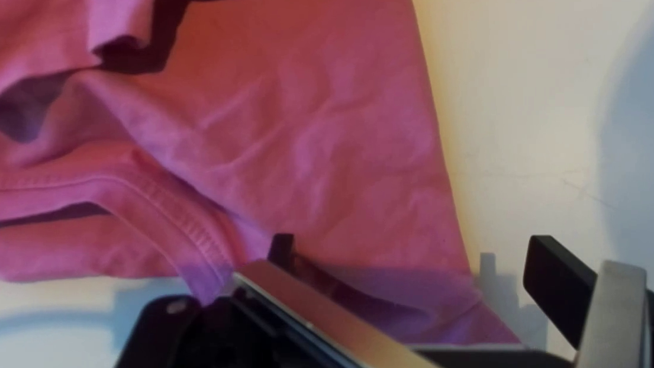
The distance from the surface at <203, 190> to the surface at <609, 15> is 198 mm.
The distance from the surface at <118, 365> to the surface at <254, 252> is 88 mm.
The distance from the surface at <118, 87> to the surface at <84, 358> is 112 mm.
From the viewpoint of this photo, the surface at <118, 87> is 158 mm away.
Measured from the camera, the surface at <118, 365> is 83 mm away.
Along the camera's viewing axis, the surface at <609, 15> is 201 mm out.
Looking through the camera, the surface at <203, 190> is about 162 mm away.
